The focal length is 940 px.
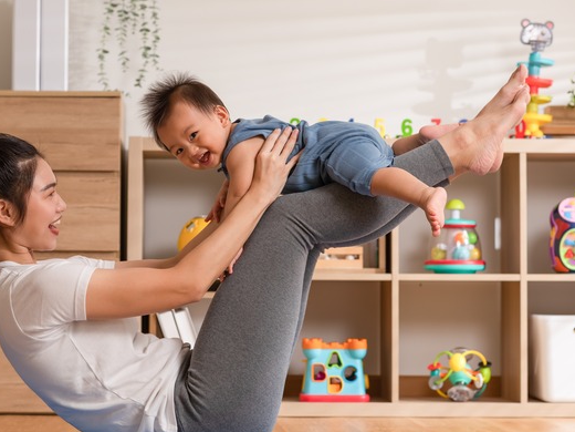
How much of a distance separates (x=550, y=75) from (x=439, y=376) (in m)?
1.32

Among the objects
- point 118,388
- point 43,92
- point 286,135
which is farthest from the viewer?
point 43,92

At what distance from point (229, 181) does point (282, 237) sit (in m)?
0.32

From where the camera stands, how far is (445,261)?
3.58m

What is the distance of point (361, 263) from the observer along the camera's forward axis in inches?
141

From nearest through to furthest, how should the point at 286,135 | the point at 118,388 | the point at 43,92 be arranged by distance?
the point at 118,388, the point at 286,135, the point at 43,92

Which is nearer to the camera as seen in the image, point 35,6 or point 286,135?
point 286,135

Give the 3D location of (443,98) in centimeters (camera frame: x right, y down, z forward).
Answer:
(63, -48, 387)

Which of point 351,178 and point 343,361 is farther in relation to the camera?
point 343,361

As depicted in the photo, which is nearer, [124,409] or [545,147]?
[124,409]

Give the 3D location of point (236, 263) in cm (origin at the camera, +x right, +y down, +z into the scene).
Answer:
(-9, 8, 165)

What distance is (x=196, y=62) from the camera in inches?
149

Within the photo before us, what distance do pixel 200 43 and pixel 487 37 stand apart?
46.1 inches

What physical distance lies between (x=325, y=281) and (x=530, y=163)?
0.97 meters

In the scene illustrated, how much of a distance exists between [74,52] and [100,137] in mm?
573

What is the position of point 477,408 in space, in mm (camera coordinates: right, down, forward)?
(692, 701, 3482)

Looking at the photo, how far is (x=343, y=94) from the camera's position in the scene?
152 inches

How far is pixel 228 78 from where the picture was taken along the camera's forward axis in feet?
12.5

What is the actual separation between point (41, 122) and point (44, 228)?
178cm

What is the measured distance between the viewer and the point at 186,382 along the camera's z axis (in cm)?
164

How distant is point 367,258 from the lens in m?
3.85

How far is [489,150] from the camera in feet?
5.97

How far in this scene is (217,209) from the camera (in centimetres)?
202
